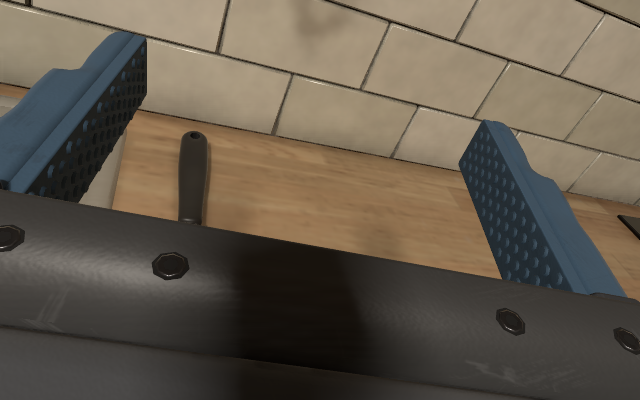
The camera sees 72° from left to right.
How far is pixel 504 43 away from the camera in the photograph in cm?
46.4

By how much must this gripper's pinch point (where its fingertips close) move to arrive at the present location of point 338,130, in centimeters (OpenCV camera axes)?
(2.1, -4.6, 34.7)

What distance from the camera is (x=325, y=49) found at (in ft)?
1.41

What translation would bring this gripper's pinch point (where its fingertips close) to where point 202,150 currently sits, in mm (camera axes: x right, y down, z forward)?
(-105, -13, 250)

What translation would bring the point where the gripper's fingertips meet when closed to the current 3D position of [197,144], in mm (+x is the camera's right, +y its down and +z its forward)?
(-111, -19, 254)

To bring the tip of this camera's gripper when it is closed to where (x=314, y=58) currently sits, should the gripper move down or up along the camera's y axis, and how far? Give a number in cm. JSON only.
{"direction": "up", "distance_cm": 10.6}

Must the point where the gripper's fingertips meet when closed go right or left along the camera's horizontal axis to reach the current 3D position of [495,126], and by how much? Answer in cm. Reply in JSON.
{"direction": "right", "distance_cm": 6.0}

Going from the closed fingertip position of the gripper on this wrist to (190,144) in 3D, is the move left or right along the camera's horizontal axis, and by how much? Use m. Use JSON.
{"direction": "left", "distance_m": 0.116}

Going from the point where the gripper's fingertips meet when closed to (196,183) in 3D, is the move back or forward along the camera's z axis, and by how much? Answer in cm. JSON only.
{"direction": "forward", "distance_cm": 21.5}

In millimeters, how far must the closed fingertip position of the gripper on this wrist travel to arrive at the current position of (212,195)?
253

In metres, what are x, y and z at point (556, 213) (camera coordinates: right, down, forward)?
(0.062, 0.004, 0.117)

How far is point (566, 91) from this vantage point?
524 millimetres

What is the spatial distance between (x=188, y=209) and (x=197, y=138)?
10.5 centimetres

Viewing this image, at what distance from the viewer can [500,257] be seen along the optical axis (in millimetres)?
126

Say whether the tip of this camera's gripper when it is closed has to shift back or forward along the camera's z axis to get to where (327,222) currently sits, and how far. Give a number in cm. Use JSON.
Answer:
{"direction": "forward", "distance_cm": 26.1}

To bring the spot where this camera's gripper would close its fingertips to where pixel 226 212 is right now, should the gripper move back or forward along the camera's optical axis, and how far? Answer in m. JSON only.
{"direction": "forward", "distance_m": 0.224}

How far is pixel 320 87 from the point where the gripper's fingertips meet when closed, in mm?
317

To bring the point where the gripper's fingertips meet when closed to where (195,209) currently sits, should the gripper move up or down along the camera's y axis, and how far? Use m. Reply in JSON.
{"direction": "down", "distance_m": 0.039}
